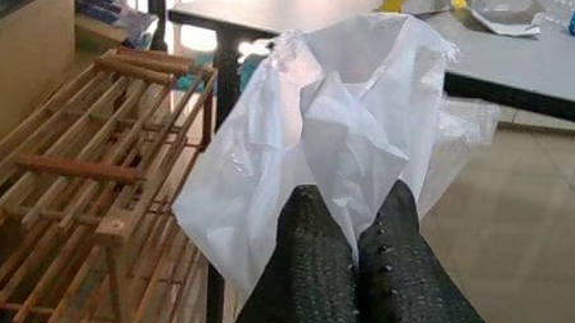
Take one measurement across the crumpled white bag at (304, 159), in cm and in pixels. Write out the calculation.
True size ≈ 7.6 cm
Edge pixels: (202, 250), (441, 39)
Size in pixels = √((441 - 202)² + (250 - 39)²) = 319 px
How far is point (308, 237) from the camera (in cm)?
7.0
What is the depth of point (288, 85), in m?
0.132
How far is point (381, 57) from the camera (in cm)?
12.8
